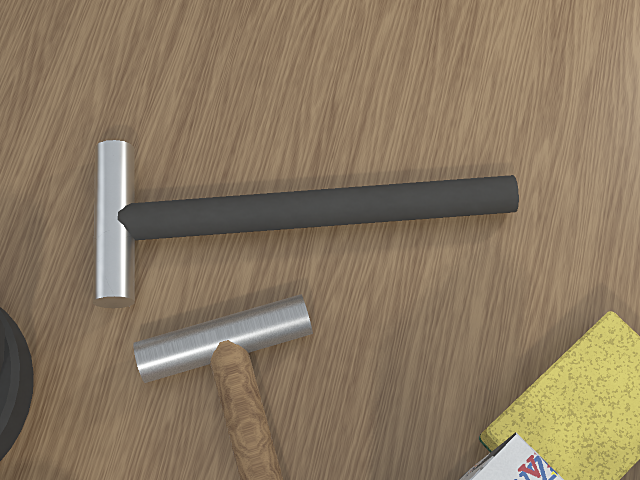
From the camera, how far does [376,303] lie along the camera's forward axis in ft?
1.973

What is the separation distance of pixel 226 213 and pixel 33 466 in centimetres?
19.9

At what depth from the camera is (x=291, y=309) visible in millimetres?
573

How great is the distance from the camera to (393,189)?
60.3 cm

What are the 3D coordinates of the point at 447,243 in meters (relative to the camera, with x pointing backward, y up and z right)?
(-0.615, -0.002, 0.086)

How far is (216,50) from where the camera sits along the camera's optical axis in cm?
67.0

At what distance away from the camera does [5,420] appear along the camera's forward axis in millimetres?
547

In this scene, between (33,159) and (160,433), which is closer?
(160,433)

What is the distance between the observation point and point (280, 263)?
2.008ft

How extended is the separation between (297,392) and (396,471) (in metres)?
0.079

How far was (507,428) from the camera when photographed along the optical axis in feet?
1.765

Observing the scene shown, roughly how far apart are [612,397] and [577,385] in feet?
0.070

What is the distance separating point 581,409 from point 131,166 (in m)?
0.329

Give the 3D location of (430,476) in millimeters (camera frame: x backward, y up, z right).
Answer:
(-563, -145, 68)

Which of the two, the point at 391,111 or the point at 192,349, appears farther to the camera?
the point at 391,111

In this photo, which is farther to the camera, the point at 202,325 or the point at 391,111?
the point at 391,111

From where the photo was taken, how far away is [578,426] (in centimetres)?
53.7

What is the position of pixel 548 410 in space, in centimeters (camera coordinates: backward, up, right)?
(-54.1, -10.1, 13.5)

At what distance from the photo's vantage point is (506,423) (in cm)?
53.9

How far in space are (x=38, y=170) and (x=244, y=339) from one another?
0.199 meters

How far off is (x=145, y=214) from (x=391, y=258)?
0.165 m
